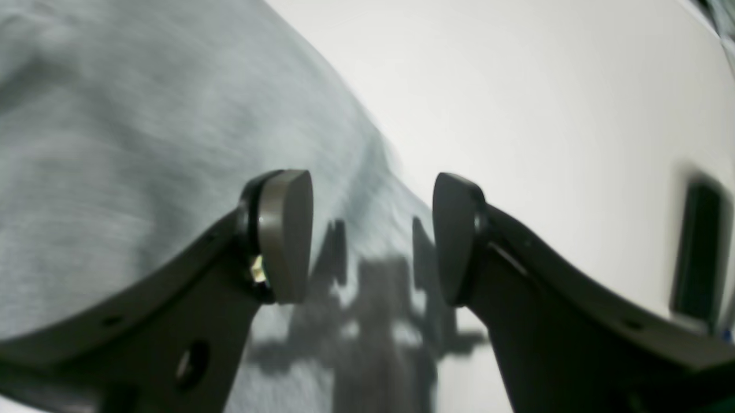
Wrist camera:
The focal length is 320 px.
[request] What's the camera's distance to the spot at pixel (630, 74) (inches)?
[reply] Estimated at 13.8 in.
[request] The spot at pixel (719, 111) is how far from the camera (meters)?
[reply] Approximately 0.396 m.
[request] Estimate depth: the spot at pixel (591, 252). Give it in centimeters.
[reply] Its depth is about 33.0 cm.
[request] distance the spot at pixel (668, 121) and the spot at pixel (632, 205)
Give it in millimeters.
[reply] approx 119 mm
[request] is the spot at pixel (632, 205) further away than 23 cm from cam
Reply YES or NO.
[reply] YES
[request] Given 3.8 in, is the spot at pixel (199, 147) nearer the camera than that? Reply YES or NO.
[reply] NO
